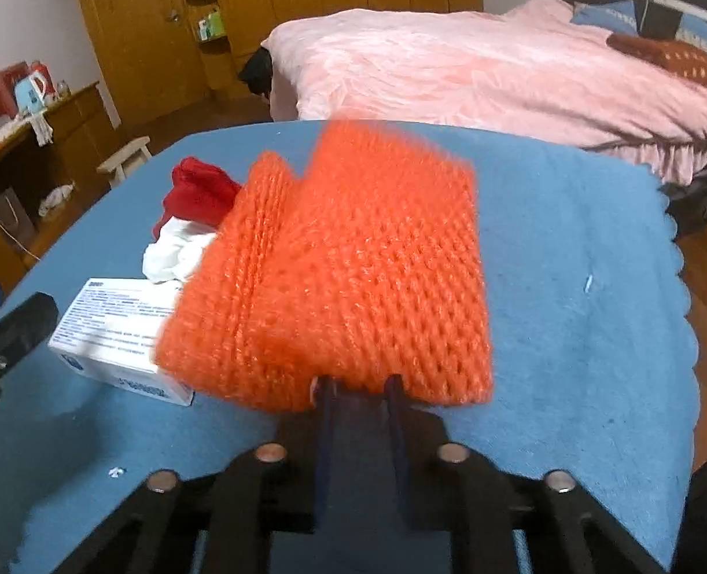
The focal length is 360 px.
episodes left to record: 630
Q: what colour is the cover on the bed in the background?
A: pink
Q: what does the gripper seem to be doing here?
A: It seems to be handling or folding a piece of orange textured fabric.
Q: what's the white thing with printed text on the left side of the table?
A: a small cardboard box
Q: For the blue table at [580, 290] and the point at [157, 28], which is farther from the camera?
A: The point at [157, 28] is the more distant one.
Q: how far the point at [326, 335] from the blue table at [580, 290]
(in centimeters)
A: Estimated: 14.1 cm.
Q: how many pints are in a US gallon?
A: There are 8 US pints in a US gallon.
Q: In this picture, how far from the camera is the point at [139, 106]? (in centimeters)
A: 264.4 cm or so.
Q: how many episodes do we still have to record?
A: 630 episodes
Q: Could you work out the distance between the point at [368, 556] and the point at [157, 28]? (in centimeters)
A: About 367.4 cm, straight-line.
